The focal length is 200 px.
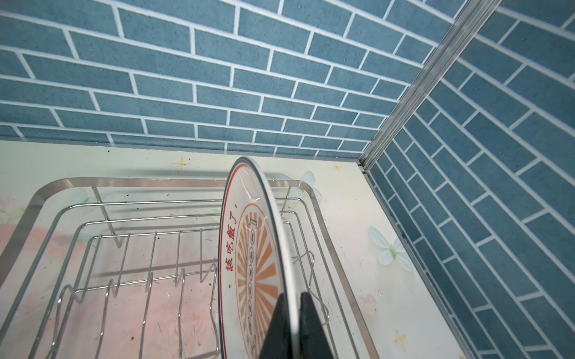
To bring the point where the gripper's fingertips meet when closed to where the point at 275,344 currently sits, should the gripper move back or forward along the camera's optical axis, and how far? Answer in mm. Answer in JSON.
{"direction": "back", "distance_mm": 30}

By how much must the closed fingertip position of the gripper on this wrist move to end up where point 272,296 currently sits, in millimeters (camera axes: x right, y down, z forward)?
(-11, 10, 27)

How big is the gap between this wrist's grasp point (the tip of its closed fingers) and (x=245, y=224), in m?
0.089

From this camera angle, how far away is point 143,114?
0.382 meters

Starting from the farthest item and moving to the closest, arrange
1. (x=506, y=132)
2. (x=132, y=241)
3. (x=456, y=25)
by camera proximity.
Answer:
(x=456, y=25) → (x=506, y=132) → (x=132, y=241)

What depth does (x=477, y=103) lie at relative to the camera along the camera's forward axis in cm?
39.8

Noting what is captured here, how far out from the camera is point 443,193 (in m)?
0.455

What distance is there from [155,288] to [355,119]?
20.68 inches

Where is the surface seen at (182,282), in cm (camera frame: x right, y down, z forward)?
(-15.3, 12.4, 28.3)

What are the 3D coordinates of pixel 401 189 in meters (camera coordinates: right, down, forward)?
(0.299, 0.002, 0.555)

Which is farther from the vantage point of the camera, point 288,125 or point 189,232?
point 288,125

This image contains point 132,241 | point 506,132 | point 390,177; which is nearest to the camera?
point 132,241

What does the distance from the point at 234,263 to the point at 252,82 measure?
323 mm

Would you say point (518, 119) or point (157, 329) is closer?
point (157, 329)

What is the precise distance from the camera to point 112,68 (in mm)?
318

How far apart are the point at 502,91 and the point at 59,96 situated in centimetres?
75.6

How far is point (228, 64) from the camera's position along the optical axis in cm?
35.4

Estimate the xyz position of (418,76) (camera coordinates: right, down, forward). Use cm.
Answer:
(29.5, -24.6, 47.4)

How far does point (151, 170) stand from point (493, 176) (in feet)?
2.088

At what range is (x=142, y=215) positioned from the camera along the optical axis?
32.3 centimetres

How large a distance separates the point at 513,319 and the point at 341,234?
317mm

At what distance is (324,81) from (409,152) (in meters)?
0.288

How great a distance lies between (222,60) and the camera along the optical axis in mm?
349

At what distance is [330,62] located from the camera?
40.0cm

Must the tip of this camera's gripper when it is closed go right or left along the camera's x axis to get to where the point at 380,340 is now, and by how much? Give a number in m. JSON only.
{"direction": "right", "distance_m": 0.142}

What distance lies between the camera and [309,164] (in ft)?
1.738
